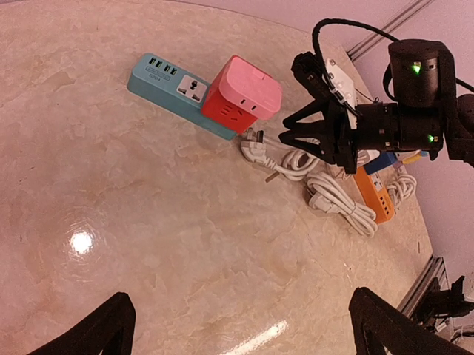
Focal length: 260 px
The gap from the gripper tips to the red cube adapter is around 19.4 cm.
